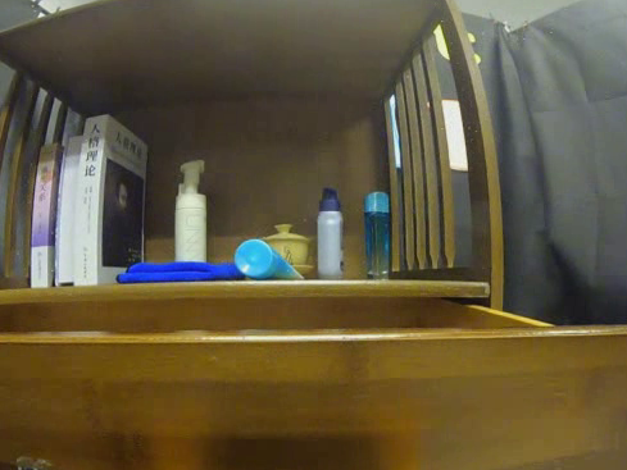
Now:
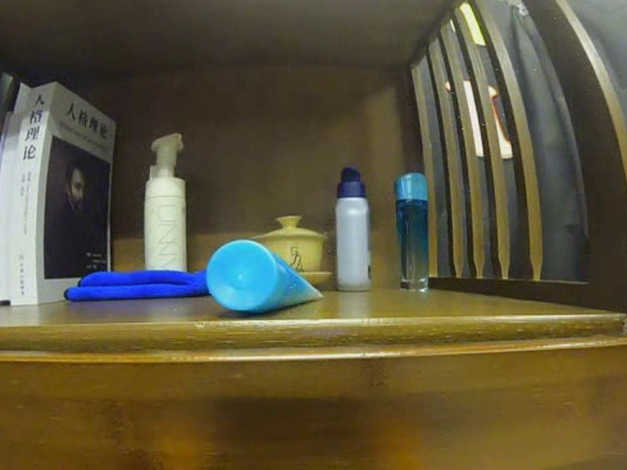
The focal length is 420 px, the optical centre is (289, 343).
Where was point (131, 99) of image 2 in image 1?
[159, 125]
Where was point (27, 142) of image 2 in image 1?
[87, 162]
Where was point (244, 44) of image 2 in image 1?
[256, 77]
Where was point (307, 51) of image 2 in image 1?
[310, 84]
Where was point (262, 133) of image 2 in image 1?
[270, 156]
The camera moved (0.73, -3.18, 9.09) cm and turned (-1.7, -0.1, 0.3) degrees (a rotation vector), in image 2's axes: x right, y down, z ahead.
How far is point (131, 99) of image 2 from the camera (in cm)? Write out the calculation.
Match in image 1: (159, 125)
Lens distortion: too large to triangulate
Estimated depth ~ 48.3 cm
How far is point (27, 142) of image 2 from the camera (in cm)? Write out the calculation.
Match in image 1: (87, 162)
Lens distortion: too large to triangulate
Estimated depth ~ 32.0 cm
